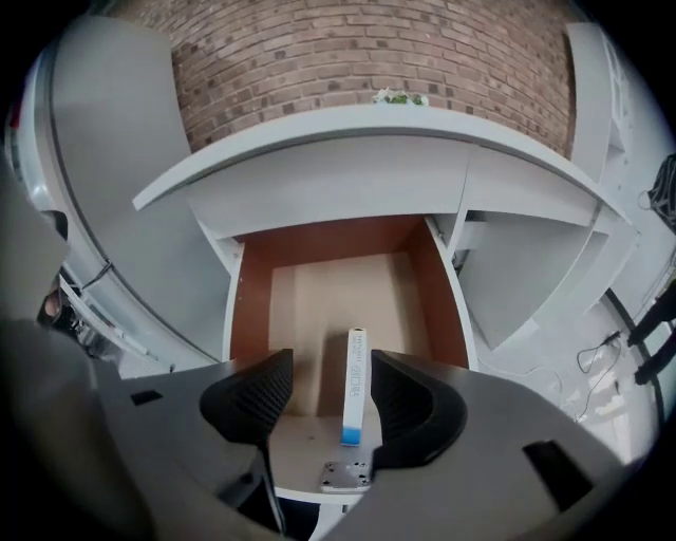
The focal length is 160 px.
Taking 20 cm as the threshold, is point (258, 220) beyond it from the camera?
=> nope
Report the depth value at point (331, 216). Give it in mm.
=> 150
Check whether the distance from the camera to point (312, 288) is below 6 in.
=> nope
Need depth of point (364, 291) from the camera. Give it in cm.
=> 27.6
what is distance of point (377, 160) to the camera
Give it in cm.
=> 11.1
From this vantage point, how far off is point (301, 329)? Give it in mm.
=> 254
